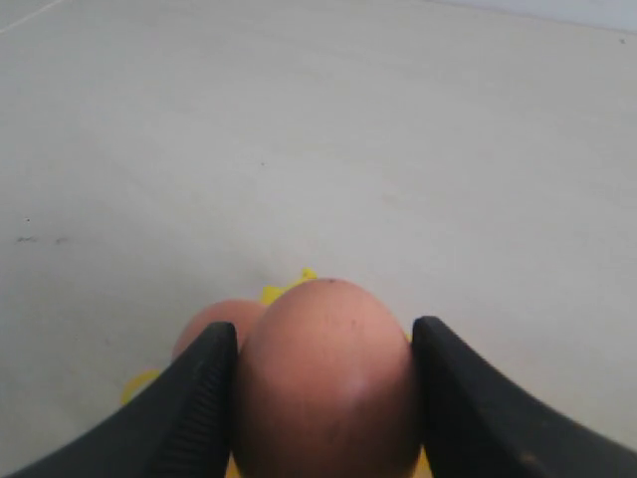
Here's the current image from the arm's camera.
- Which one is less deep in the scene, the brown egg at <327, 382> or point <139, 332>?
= brown egg at <327, 382>
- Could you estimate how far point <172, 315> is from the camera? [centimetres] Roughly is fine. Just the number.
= 25
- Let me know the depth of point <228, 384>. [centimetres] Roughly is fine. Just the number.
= 11
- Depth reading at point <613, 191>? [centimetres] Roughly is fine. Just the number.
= 25
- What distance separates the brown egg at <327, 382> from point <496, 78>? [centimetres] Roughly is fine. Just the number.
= 30
